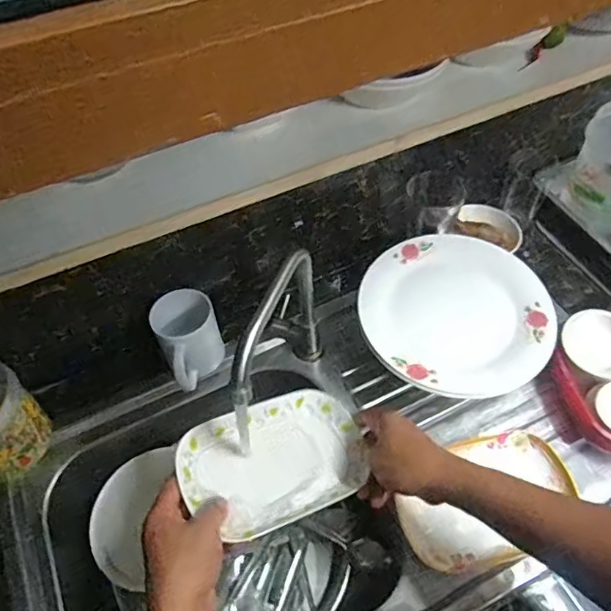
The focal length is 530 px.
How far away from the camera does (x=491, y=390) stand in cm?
62.2

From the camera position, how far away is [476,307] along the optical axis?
2.290 ft

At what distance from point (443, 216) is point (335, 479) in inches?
16.93

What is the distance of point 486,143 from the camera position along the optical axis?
0.818 m

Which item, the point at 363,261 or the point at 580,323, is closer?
the point at 580,323

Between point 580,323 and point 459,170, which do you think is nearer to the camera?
point 580,323

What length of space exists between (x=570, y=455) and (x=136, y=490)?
1.846ft

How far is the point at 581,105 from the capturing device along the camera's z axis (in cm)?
80.0

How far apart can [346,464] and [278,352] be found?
209 mm

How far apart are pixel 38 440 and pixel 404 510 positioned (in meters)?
0.450

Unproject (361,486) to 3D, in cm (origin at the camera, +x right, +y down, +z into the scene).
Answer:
(6.1, 19.6, 58.0)

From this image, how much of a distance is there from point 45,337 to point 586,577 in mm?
632

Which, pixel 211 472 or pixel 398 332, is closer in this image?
pixel 211 472

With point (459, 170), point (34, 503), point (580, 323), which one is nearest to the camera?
point (34, 503)

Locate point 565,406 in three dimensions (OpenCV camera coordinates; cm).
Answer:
(34.1, 13.2, 69.9)

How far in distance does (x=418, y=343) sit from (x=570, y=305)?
0.320 m

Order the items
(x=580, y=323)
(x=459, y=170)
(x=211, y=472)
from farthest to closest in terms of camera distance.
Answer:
1. (x=459, y=170)
2. (x=580, y=323)
3. (x=211, y=472)

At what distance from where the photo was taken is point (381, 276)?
0.721 m

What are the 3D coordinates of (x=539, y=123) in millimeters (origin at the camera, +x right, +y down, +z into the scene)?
(359, -279, 817)

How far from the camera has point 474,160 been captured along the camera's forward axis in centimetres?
80.8

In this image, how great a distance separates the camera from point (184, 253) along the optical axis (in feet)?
2.238

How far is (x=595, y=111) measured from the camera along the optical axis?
798mm

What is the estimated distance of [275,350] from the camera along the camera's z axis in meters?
0.761
